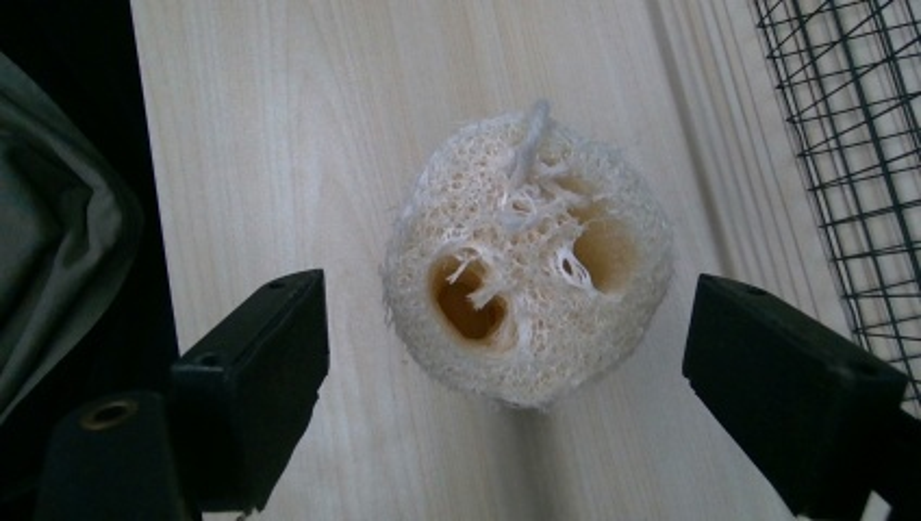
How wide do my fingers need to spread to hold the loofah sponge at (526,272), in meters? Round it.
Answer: 0.06
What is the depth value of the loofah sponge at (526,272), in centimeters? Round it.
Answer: 9
